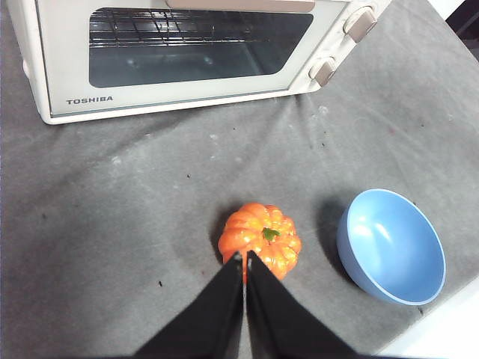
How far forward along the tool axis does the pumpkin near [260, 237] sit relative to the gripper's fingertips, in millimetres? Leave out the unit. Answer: 187
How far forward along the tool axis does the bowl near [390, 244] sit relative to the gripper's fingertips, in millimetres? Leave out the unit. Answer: 283
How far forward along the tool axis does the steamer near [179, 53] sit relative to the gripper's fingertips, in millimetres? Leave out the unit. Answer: 369
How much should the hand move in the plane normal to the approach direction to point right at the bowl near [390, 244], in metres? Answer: right: 0.189 and down: 0.165
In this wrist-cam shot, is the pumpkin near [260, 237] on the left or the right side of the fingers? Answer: right
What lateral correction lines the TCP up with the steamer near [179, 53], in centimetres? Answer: left: 8.6
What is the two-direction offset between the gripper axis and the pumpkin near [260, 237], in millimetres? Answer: right: 14 and down: 99
